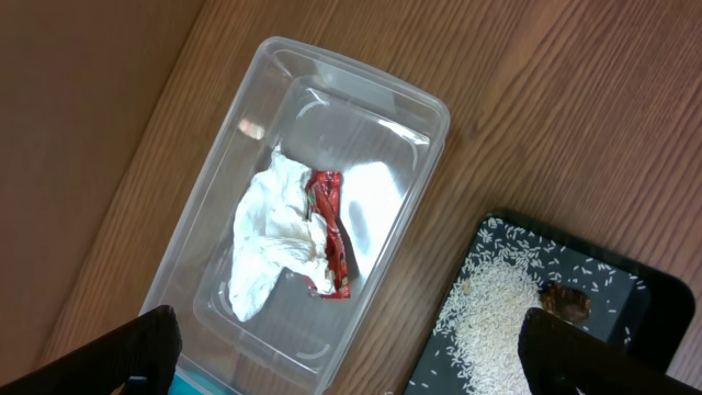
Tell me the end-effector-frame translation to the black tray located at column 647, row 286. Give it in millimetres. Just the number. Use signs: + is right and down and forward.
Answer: [280, 144, 196]
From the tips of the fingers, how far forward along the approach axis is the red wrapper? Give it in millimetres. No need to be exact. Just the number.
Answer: 246
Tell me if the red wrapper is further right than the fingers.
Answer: no
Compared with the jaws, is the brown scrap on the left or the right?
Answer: right
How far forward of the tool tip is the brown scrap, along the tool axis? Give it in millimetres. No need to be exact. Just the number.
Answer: 195
